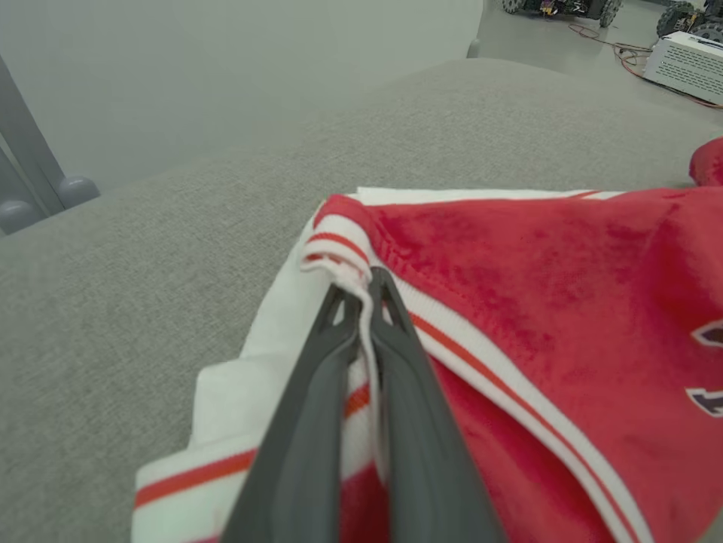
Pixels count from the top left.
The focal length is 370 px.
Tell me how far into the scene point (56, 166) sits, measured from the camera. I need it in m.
0.412 m
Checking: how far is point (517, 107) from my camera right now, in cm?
32.7 cm
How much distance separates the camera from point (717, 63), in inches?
50.0 in
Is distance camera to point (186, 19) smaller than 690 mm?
yes
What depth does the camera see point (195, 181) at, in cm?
22.4 cm
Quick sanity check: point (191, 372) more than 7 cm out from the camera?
yes
